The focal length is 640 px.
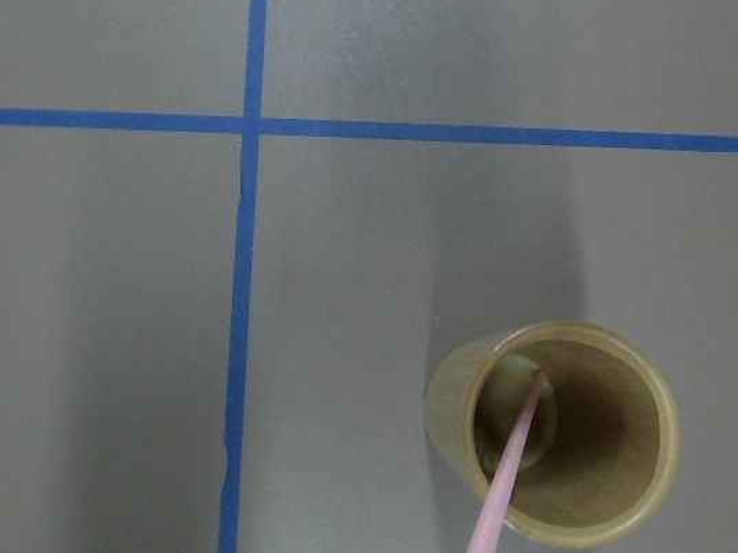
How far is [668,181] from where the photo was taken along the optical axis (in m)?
0.37

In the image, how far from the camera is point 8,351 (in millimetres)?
360

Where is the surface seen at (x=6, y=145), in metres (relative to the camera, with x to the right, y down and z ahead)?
(-0.207, -0.074, 0.376)

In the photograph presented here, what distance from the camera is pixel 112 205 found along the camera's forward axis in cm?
37.1

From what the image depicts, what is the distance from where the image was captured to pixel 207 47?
1.259ft

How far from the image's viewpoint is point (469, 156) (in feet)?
1.23

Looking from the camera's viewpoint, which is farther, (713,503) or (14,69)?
(14,69)

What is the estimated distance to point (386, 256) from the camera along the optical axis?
367 millimetres

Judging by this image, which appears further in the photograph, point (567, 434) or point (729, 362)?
point (729, 362)

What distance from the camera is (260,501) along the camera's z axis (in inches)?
13.75

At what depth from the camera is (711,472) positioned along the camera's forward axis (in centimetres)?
35.1

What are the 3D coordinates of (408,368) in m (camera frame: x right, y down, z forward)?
(0.022, 0.052, 0.359)

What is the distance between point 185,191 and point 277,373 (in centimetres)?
11.7

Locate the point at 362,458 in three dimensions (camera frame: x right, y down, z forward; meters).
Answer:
(-0.003, 0.101, 0.352)

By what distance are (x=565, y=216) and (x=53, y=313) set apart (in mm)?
296

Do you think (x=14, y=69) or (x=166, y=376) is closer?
(x=166, y=376)

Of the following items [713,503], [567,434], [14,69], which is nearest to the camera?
[567,434]

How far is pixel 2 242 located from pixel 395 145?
0.23m

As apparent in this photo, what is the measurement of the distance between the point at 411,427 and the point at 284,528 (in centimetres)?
8.8

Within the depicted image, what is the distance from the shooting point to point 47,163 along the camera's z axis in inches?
14.74

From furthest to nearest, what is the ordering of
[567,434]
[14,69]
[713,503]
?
1. [14,69]
2. [713,503]
3. [567,434]

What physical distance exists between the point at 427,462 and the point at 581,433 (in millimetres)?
88

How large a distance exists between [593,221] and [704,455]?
0.483 ft
